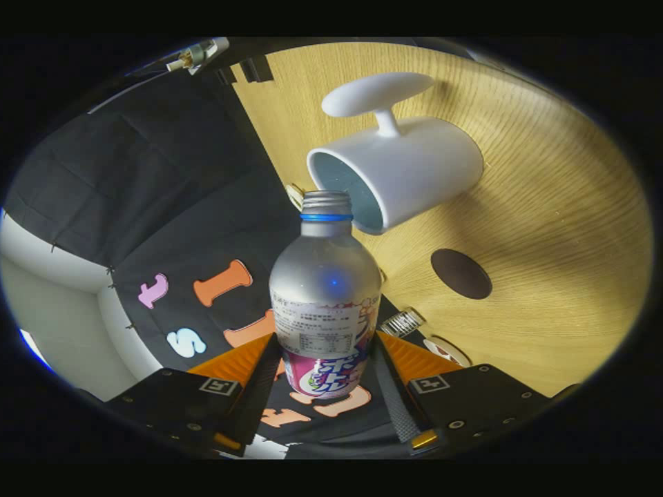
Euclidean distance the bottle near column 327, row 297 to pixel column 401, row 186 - 2.5 inches
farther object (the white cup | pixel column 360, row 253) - Pixel column 360, row 253
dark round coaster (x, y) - column 460, row 273
